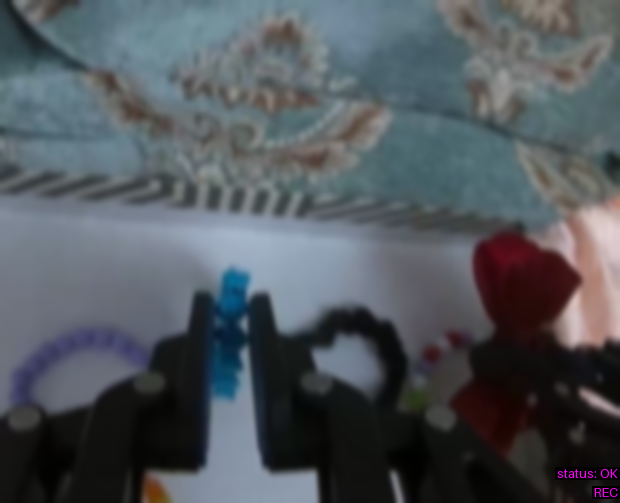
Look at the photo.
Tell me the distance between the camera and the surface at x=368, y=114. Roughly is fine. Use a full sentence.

Measured from the camera, the surface at x=368, y=114 is 0.25 metres away.

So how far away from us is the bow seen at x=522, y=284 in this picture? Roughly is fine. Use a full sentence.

The photo places the bow seen at x=522, y=284 at a depth of 0.18 metres.

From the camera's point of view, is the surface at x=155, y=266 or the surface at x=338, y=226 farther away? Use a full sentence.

Of the surface at x=338, y=226 and the surface at x=155, y=266, the one farther from the camera is the surface at x=338, y=226.

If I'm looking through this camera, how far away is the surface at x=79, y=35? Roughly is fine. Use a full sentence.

By my estimate, the surface at x=79, y=35 is 0.19 metres from the camera.

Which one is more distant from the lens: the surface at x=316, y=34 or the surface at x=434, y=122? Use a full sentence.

In terms of distance to the camera, between the surface at x=316, y=34 and the surface at x=434, y=122 the larger belongs to the surface at x=434, y=122.

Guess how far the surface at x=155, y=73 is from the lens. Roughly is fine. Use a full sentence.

The surface at x=155, y=73 appears at a camera distance of 0.21 metres.

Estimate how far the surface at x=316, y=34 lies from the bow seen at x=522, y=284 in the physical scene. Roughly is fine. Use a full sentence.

The distance of the bow seen at x=522, y=284 from the surface at x=316, y=34 is about 0.18 metres.

